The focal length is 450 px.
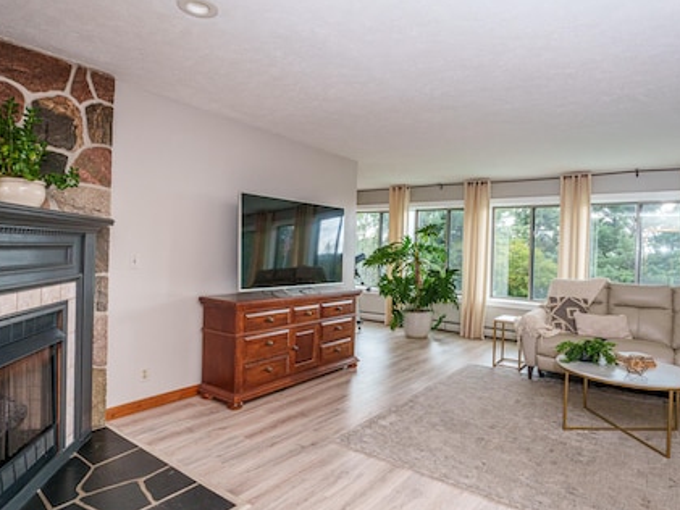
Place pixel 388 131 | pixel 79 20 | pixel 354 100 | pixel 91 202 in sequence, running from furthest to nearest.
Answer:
pixel 388 131
pixel 354 100
pixel 91 202
pixel 79 20

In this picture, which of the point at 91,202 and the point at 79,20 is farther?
the point at 91,202

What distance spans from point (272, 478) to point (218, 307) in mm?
1485

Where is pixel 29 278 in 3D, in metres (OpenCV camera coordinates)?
(-1.51, 0.11, 2.12)

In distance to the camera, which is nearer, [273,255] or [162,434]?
[162,434]

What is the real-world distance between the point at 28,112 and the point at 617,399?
16.0 feet

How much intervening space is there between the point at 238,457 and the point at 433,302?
15.2 feet

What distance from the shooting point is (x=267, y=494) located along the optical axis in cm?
228

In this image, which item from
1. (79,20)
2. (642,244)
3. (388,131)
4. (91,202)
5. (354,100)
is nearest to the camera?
(79,20)

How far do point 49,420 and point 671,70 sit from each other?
4.05 m

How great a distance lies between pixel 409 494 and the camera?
7.76ft

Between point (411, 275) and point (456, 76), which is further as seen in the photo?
point (411, 275)

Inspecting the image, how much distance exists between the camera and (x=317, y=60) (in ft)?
8.75

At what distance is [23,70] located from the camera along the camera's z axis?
99.3 inches

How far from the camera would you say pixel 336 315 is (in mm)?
4441

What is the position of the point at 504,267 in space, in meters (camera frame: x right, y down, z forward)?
(2.46, 0.19, 7.04)

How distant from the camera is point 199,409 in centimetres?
336

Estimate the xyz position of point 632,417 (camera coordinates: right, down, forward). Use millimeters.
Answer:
(2224, 1245, 3619)

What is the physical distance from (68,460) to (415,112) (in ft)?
11.0

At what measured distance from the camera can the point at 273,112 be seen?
365 cm

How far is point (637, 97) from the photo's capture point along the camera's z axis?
3.24 meters

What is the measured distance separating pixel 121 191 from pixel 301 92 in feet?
4.69

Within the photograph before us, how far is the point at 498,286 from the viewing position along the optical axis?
279 inches
